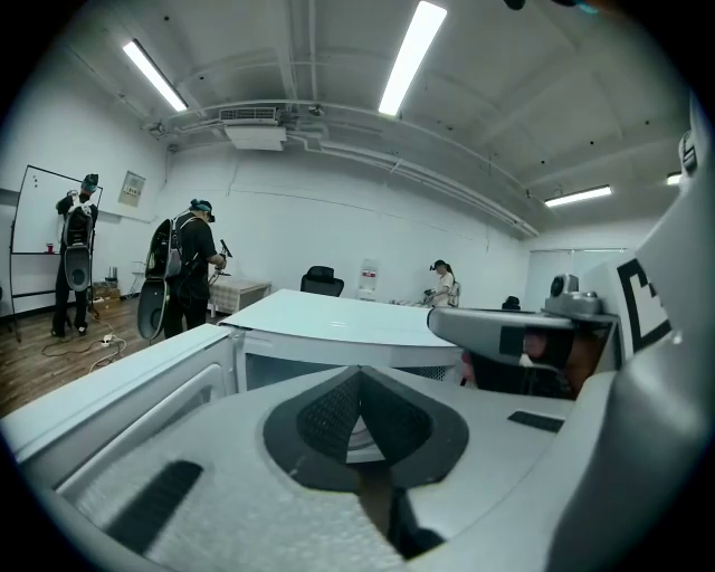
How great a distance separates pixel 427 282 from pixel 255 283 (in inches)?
107.92

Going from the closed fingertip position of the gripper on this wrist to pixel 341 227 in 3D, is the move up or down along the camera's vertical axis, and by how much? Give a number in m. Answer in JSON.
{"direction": "up", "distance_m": 0.950}

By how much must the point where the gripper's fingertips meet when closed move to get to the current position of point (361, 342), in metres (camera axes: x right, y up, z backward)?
(-0.004, -0.014, -0.078)

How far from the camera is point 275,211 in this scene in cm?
240.9

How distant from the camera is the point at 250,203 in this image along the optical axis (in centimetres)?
232.6

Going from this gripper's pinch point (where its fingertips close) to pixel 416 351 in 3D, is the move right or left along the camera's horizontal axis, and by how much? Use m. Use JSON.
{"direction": "right", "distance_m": 0.065}

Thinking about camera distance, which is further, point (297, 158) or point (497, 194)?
point (497, 194)

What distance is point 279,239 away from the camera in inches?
96.27

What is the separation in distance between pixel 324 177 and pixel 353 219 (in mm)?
886

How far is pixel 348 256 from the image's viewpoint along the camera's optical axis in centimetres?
262.8

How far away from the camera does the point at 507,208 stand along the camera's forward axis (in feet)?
9.34

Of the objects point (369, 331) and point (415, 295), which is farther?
point (415, 295)

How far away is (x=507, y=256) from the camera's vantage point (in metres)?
3.28

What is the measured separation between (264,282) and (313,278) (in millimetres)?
995

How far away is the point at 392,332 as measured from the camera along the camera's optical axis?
0.24 m

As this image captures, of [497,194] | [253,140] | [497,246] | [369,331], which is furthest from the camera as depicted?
[497,246]

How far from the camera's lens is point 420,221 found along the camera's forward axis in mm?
2809

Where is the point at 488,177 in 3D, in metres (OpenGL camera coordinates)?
(2.574, 2.103, -2.498)

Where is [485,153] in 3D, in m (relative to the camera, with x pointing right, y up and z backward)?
(2.254, 2.305, -2.111)

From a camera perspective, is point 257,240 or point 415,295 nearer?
point 257,240

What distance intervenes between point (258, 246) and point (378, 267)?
6.277ft

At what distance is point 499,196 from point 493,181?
1.329ft

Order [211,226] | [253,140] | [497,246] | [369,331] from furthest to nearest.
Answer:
[497,246] → [211,226] → [253,140] → [369,331]

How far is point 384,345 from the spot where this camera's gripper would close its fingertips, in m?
0.09

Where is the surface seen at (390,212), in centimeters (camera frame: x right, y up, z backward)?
(55.5, 120.5, -271.2)

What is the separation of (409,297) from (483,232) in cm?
228.6

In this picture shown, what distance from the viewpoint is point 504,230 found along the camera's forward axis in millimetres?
3241
